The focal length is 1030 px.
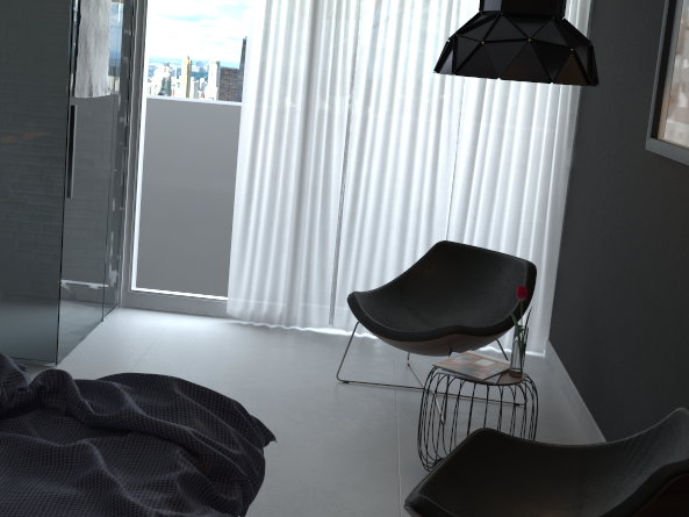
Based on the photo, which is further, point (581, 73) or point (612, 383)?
point (612, 383)

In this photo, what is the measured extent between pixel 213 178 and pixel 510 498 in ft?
10.7

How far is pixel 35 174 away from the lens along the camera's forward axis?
186 inches

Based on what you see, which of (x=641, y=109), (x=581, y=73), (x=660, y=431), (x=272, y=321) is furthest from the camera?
(x=272, y=321)

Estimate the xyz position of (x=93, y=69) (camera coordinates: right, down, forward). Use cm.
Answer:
(-124, -94, 498)

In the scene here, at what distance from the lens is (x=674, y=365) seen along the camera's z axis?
3620 mm

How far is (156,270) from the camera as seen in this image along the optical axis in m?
6.10

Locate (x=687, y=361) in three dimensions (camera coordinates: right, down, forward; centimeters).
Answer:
(112, 34, 349)

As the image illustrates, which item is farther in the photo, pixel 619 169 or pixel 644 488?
pixel 619 169

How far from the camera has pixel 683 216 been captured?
3.67 metres

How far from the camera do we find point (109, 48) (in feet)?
17.2

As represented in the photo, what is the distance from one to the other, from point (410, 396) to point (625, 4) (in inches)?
82.5

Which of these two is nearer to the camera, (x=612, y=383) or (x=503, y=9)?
(x=503, y=9)

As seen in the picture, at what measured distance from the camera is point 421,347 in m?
4.74

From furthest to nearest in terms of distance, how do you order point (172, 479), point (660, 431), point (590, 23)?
point (590, 23), point (660, 431), point (172, 479)

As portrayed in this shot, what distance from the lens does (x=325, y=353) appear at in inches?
220

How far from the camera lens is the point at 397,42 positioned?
562cm

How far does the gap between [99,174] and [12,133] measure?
2.34 ft

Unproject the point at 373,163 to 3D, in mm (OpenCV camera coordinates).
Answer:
(161, -539, 5825)

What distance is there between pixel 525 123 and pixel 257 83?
4.92ft

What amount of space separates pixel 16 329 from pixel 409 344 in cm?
189

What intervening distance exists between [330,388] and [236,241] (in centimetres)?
129

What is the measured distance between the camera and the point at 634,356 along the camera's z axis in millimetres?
4126
